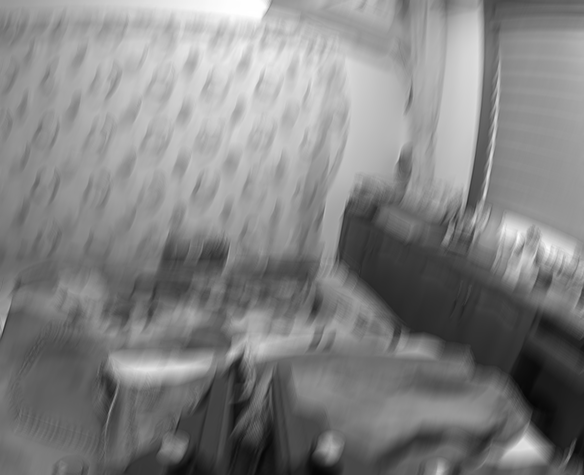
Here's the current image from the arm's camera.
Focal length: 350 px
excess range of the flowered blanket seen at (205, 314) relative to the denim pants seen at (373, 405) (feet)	2.3
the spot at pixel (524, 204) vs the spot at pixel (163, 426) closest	spot at pixel (163, 426)
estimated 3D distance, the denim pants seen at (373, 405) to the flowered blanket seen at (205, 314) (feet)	2.6
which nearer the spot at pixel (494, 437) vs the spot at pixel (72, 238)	spot at pixel (494, 437)
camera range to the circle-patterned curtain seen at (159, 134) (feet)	5.8
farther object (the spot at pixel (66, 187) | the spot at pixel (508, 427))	spot at pixel (66, 187)
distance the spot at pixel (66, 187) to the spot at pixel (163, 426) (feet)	5.9
